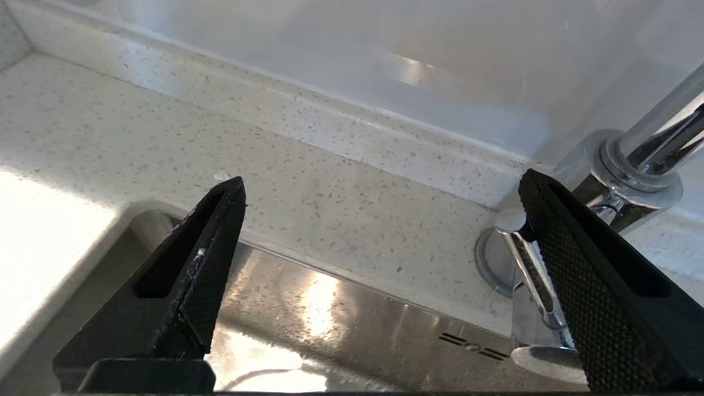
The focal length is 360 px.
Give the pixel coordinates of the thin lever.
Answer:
[531,269]

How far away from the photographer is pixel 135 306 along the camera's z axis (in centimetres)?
6.9
